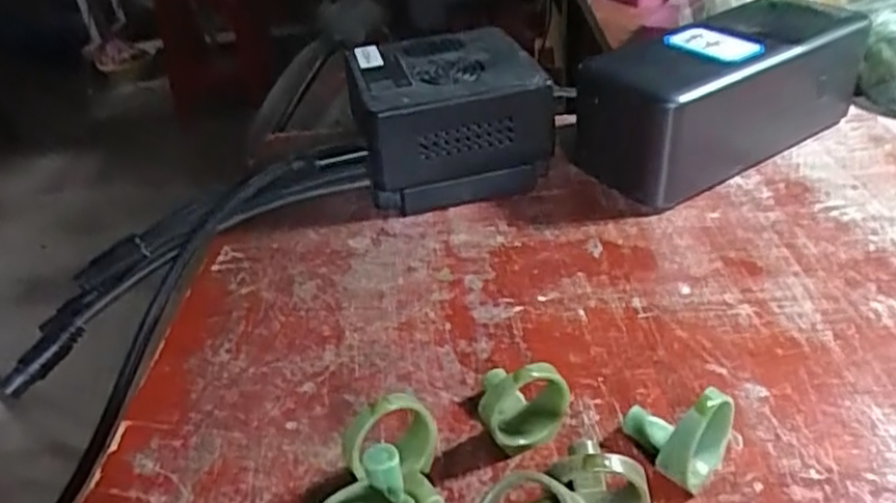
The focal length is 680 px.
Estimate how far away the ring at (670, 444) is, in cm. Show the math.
Opposite edges: (630, 408), (712, 475)
Physical size ≈ 2.7 cm
Apparent size = √((712 - 630)² + (475 - 408)²) = 106 px
Distance = focal length × physical size / apparent size = 680 × 2.7 / 106 = 17.3 cm
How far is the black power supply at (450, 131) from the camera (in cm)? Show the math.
Opposite edges: (356, 125), (554, 95)
Physical size ≈ 8.9 cm
Apparent size = √((554 - 356)² + (125 - 95)²) = 200 px
Distance = focal length × physical size / apparent size = 680 × 8.9 / 200 = 30.3 cm
